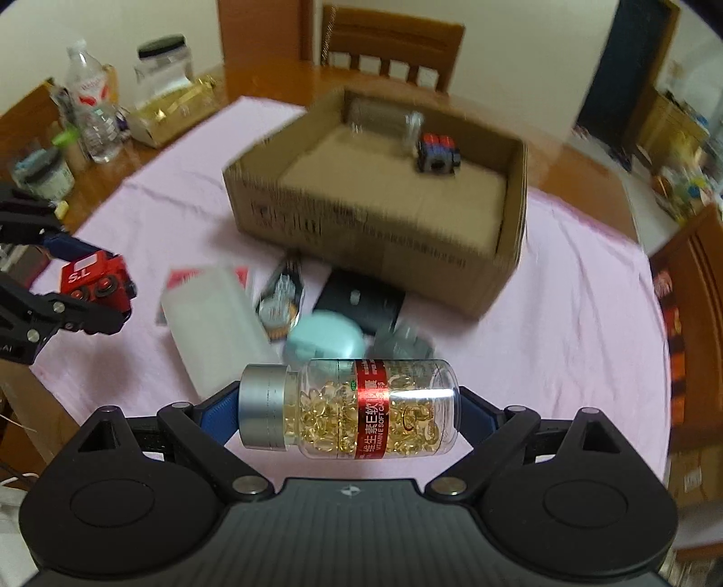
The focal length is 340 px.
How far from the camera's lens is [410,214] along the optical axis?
328 mm

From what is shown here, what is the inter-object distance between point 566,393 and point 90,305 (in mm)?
358

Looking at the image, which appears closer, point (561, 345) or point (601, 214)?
point (561, 345)

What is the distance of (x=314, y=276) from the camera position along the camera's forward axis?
298 mm

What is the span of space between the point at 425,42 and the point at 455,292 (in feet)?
2.624

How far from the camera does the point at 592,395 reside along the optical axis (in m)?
0.245

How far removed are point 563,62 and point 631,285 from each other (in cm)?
183.7

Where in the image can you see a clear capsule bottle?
(362, 413)

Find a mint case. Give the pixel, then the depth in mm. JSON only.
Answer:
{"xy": [323, 343], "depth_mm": 243}

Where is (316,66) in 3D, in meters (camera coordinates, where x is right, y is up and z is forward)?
(-0.078, 0.550, 0.608)

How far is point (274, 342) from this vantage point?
0.265m

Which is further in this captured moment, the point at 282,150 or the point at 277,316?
the point at 282,150

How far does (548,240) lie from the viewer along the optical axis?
0.345m

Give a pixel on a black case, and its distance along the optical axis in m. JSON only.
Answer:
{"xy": [359, 303], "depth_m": 0.278}

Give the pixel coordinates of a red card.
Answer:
(181,278)

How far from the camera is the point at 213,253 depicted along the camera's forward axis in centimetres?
30.8

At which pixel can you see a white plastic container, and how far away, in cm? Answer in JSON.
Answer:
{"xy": [217, 325], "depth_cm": 21.7}

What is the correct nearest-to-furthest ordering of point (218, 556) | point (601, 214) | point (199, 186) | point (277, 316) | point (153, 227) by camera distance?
point (218, 556) < point (277, 316) < point (153, 227) < point (199, 186) < point (601, 214)

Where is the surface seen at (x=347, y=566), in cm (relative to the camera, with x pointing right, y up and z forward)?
(-0.1, -3.6, 3.7)

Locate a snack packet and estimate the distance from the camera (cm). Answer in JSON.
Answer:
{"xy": [280, 303], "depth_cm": 27.2}

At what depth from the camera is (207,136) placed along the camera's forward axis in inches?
16.76

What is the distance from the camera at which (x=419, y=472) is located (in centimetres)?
21.6

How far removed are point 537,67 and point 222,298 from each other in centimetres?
211.9
